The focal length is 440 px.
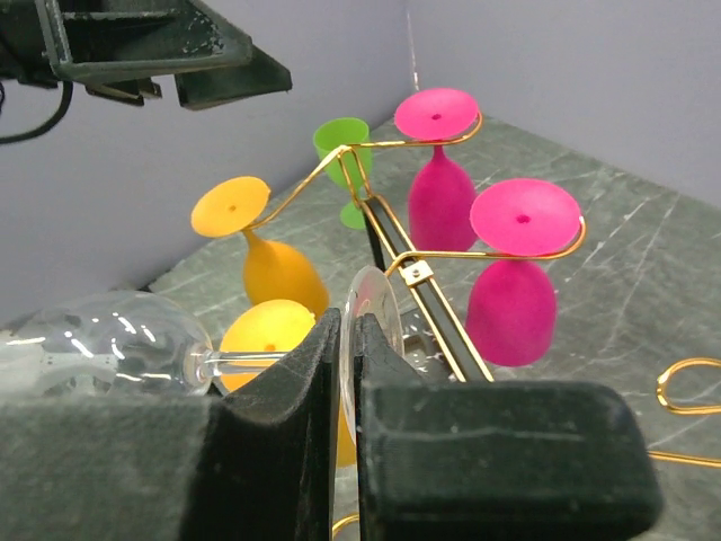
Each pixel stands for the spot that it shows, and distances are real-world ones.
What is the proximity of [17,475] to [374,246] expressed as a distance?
0.435 m

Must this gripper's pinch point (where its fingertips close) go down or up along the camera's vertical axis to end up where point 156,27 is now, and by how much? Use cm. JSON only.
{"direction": "up", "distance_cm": 12.9}

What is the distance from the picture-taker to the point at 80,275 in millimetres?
720

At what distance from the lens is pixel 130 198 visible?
70.7 cm

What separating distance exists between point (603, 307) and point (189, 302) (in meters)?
0.619

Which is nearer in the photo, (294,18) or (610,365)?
(610,365)

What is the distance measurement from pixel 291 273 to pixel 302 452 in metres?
0.390

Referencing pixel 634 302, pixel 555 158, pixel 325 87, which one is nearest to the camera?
pixel 634 302

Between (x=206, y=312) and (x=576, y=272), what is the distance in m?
0.561

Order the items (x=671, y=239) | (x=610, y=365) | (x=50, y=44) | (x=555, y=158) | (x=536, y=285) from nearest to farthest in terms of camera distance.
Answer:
(x=50, y=44) < (x=536, y=285) < (x=610, y=365) < (x=671, y=239) < (x=555, y=158)

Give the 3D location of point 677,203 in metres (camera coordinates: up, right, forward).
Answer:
(0.097, 0.471, 0.669)

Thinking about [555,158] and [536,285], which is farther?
[555,158]

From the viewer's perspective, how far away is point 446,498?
3.0cm

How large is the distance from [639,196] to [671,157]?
0.070 metres

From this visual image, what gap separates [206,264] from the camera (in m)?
0.770

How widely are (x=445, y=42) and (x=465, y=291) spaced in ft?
1.710

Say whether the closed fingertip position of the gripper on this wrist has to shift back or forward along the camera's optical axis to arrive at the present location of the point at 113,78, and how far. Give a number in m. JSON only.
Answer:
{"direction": "forward", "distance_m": 0.054}

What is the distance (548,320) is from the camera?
15.07 inches

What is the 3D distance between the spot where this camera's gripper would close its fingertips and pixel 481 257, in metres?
0.185

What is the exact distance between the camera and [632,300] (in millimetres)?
583

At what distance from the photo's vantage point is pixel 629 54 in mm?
615

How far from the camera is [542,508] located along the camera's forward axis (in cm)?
2.9

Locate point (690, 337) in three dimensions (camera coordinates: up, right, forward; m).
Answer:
(-0.086, 0.395, 0.539)

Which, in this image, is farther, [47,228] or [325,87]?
[325,87]

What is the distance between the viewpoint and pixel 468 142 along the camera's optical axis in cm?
84.8

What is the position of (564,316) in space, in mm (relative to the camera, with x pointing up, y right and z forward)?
(-65, 261, 588)

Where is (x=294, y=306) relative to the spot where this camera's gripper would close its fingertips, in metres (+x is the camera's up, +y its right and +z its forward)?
(-0.011, -0.051, 0.170)
